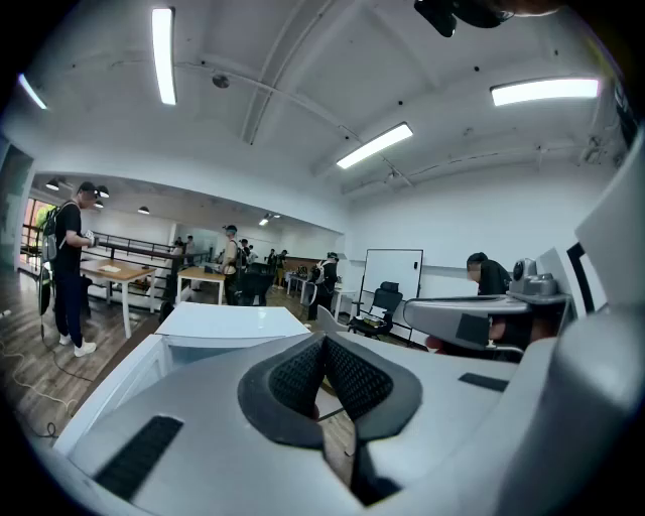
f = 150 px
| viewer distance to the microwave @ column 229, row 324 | 0.41 m |
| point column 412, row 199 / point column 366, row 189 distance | 1.15 m |
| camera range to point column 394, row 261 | 2.80 m |
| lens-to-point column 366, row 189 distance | 3.46 m |
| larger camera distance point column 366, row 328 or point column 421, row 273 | Point column 421, row 273 |
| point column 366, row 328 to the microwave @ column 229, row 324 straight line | 2.09 m |
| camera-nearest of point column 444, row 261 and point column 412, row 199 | Point column 444, row 261 |
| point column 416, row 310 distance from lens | 0.11 m |
